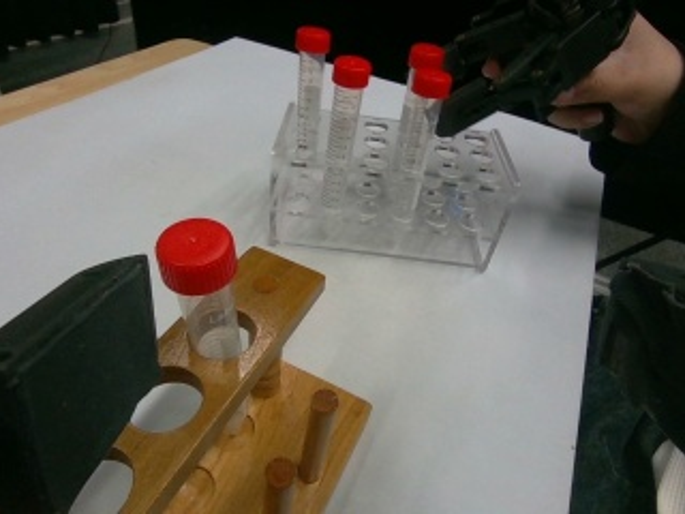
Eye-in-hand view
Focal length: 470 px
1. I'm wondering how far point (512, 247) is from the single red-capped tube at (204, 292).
Estimated: 28.9 cm.
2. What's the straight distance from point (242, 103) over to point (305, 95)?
~20.6 cm
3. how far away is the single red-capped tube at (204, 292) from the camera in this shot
Estimated at 12.4 cm.
